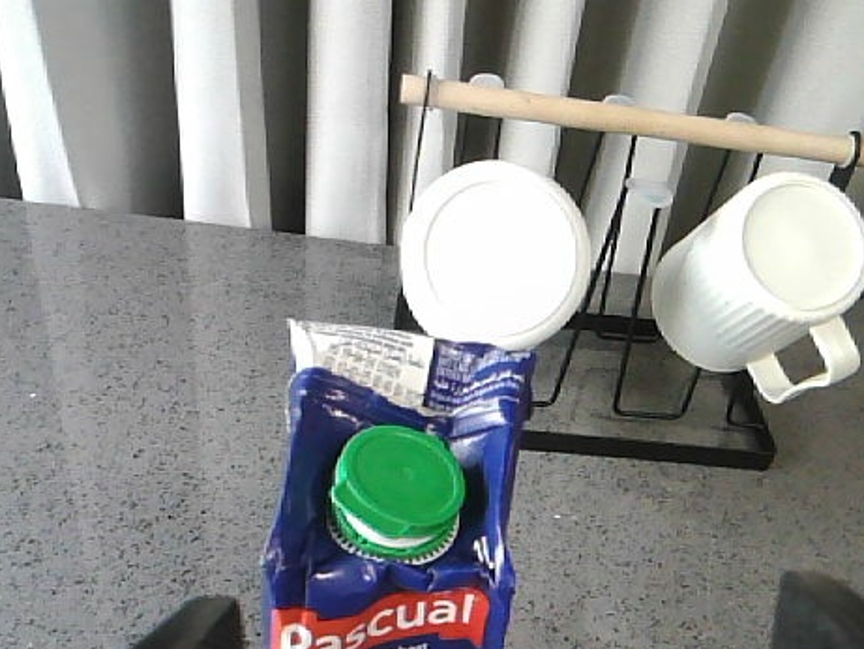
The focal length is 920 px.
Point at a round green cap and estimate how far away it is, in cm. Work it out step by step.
Pixel: (400, 479)
Opposite edges: (333, 476), (461, 508)
Size in pixels = √((461 - 333)² + (508 - 476)²) = 132 px
Actual size ≈ 3.0 cm
Depth = focal length × actual size / size in pixels = 920 × 3.0 / 132 = 20.9 cm
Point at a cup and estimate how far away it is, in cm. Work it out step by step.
Pixel: (769, 272)
Opposite edges: (712, 216), (846, 376)
Size in pixels = √((846 - 712)² + (376 - 216)²) = 209 px
Actual size ≈ 10.0 cm
Depth = focal length × actual size / size in pixels = 920 × 10.0 / 209 = 44.0 cm
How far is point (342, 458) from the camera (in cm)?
20.8
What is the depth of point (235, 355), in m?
0.537
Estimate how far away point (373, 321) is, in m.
0.585
